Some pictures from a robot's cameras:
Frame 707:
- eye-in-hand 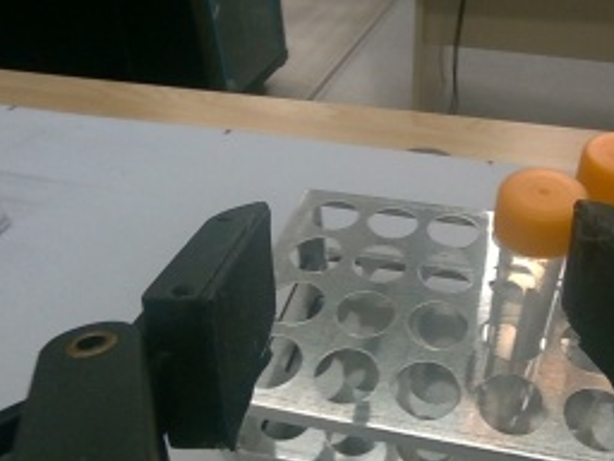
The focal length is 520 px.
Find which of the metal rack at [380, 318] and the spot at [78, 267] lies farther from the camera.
spot at [78, 267]
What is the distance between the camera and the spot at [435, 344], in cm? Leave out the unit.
15.3
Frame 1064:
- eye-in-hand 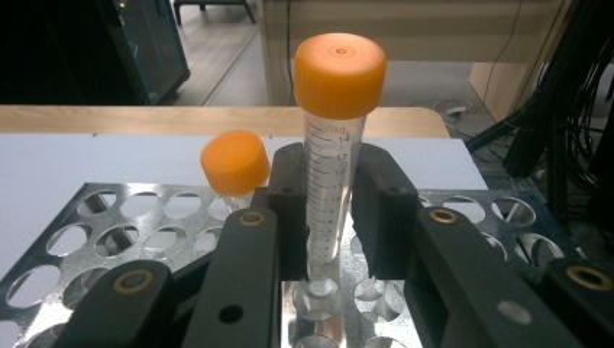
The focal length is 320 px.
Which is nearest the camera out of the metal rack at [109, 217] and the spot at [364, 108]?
spot at [364, 108]
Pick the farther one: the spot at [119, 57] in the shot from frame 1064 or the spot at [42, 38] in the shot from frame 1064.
spot at [119, 57] in the shot from frame 1064
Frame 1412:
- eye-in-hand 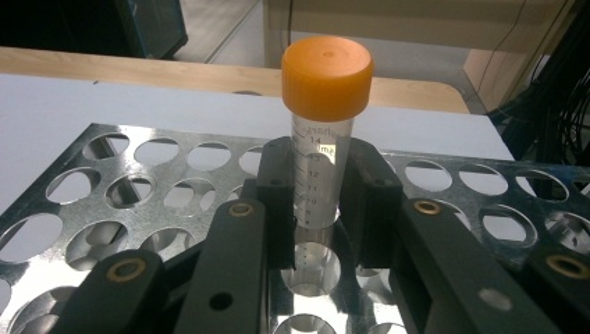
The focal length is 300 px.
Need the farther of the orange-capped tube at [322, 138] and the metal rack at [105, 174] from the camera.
metal rack
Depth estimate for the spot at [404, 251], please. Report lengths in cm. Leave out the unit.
7.4
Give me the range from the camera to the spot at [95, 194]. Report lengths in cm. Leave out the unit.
11.3
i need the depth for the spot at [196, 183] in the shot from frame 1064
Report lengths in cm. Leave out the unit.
28.4
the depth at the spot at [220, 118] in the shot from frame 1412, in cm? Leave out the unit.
27.5
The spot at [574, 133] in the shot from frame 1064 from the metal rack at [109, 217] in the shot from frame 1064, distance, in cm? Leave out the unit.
140.0
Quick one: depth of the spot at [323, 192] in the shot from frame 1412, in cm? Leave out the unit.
7.9
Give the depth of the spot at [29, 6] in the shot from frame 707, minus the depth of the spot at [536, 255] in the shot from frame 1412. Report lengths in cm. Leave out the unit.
125.0
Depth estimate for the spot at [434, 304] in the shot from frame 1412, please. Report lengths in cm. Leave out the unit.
5.6
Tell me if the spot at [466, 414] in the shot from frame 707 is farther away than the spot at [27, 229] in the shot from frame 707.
no
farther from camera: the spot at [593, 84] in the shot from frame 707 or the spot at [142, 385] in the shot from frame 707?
spot at [593, 84] in the shot from frame 707
